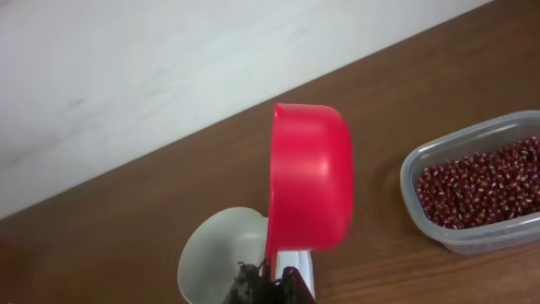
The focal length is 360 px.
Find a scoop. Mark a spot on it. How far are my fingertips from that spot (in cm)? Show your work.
Where the fingertips would meet: pixel (274, 284), depth ≈ 9.5 cm
Scoop: pixel (312, 174), depth ≈ 9.1 cm
Forward = object depth - fingertip depth = 9.1 - 9.5 = -0.4 cm
Right of the fingertips ≈ 1.0 cm
Down from the fingertips ≈ -3.0 cm
Total distance = √(forward² + right² + down²) = √((-0.4)² + 1.0² + (-3.0)²) = 3.2 cm
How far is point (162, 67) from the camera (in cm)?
65.0
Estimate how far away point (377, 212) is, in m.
0.436
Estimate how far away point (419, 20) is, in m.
0.612
